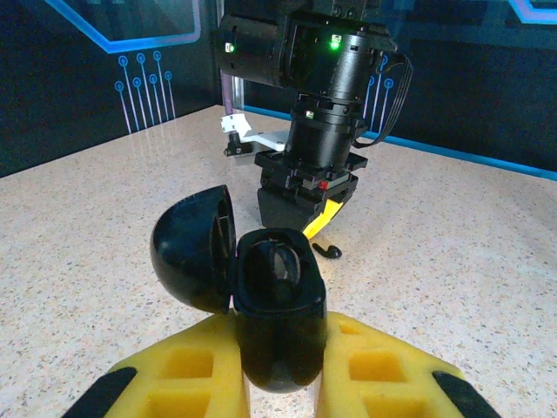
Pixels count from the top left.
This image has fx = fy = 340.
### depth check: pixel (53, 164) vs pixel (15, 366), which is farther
pixel (53, 164)

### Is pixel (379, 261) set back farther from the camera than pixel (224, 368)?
Yes

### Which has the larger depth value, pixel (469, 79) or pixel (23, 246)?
pixel (469, 79)

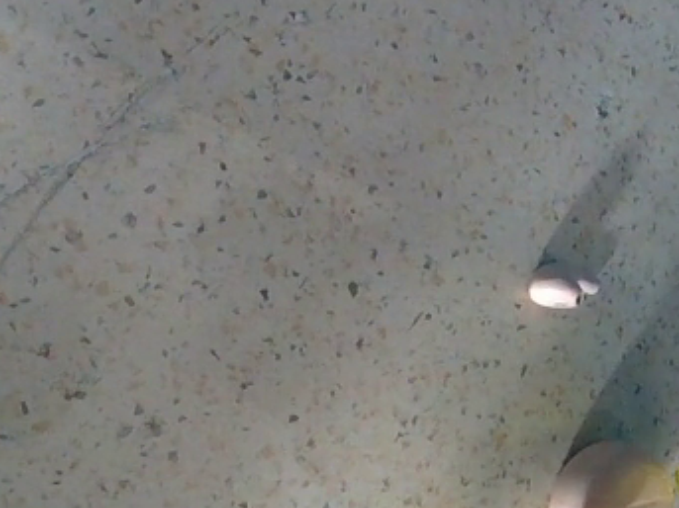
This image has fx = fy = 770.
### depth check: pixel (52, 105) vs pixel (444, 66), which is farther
pixel (444, 66)

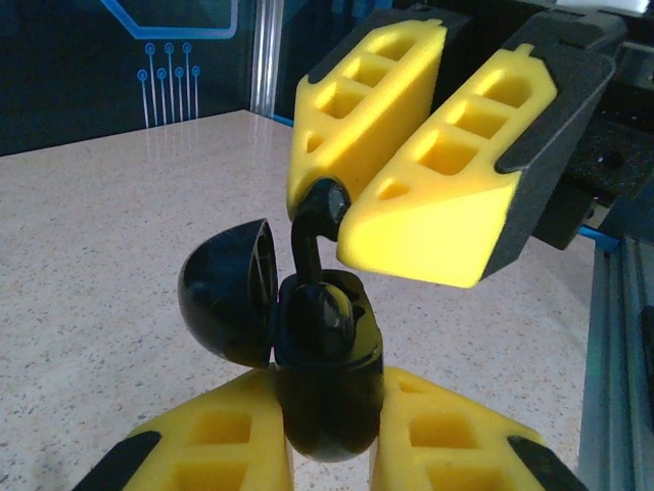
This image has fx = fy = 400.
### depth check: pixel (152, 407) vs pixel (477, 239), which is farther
pixel (152, 407)

